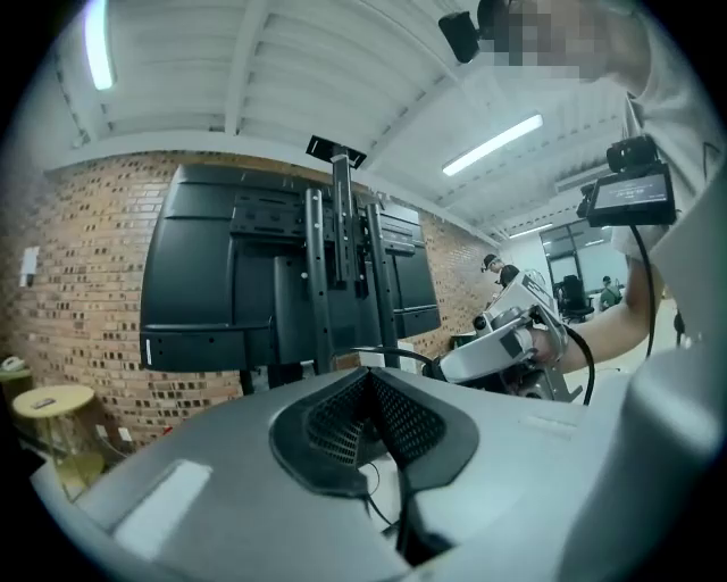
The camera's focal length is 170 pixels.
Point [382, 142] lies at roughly 156.5 cm from the camera.
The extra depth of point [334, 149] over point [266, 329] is 15.9 cm.
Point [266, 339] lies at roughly 42.1 cm from the camera.
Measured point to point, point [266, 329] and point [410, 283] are 60.9 cm apart.
